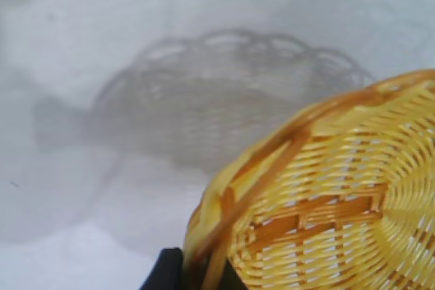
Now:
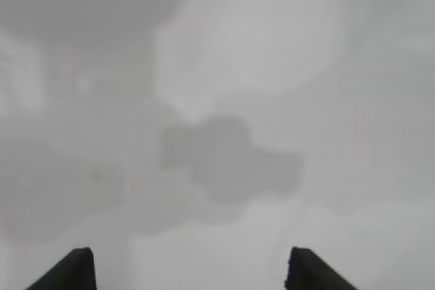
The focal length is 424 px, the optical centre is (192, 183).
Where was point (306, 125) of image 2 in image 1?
out of view
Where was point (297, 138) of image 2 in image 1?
out of view
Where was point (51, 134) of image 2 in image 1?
out of view
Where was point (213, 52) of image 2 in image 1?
out of view
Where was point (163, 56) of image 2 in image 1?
out of view
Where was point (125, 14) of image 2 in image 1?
out of view
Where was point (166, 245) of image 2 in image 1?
out of view
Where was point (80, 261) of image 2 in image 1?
on the gripper
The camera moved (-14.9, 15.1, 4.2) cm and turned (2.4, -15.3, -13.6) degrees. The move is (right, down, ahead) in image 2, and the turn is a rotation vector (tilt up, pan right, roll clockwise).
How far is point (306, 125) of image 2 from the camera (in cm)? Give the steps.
Match in image 1: out of view, so can't triangulate
Depth by eye: about 21.1 cm
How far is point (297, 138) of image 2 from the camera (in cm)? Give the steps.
Match in image 1: out of view, so can't triangulate
Depth by eye: about 21.3 cm
